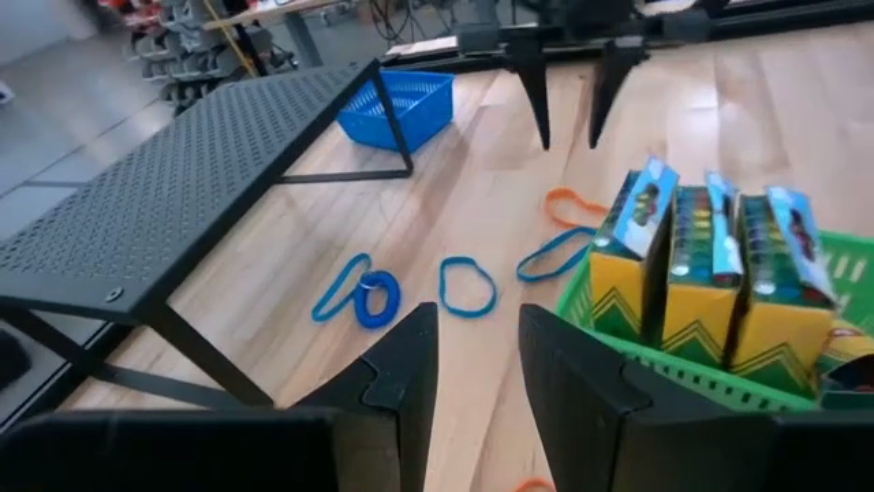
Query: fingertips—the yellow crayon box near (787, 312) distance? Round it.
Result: 15 cm
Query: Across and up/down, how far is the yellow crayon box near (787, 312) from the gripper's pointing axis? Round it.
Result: right: 13 cm / down: 3 cm
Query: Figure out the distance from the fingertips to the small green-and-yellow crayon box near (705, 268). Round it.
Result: 14 cm
